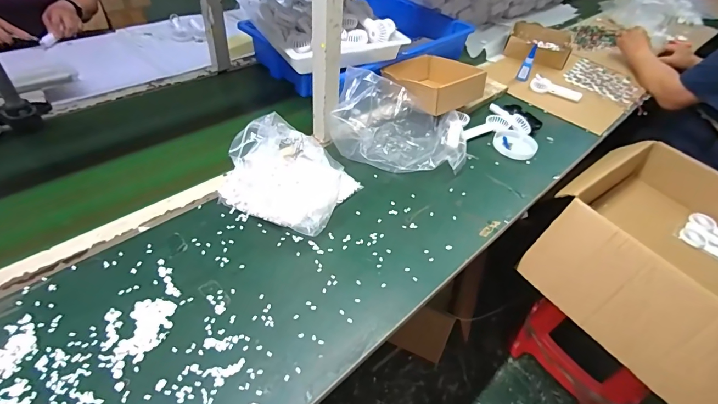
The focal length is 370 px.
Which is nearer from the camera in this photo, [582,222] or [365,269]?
[365,269]

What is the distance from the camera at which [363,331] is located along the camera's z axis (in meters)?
0.531

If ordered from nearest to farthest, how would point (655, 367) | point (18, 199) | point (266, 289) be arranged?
point (266, 289) → point (18, 199) → point (655, 367)

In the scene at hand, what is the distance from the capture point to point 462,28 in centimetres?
125.3

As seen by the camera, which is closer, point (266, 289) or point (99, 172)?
point (266, 289)

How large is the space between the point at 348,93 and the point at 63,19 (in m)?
0.985

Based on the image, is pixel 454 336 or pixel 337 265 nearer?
pixel 337 265

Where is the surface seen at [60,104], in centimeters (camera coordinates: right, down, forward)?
(-70.8, -23.1, 88.5)

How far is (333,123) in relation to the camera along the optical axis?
2.650 ft

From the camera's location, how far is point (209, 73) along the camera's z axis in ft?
3.478

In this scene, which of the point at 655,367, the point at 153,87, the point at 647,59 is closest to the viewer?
the point at 655,367

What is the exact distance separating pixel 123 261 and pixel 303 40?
608mm

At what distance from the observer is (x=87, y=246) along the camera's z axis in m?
0.606

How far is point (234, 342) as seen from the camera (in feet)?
1.662

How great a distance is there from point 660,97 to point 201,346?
1.445 m

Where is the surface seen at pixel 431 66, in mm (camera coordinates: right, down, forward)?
(205, -382, 1053)

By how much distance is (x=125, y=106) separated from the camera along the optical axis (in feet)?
3.015

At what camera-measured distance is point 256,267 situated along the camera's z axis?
599mm

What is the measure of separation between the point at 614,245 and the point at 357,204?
1.782 ft

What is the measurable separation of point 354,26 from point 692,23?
1.989m

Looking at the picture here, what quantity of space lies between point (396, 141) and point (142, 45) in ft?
3.027

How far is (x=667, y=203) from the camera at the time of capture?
1.021 m

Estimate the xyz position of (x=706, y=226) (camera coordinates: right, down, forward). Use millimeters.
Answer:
(906, 64, 973)
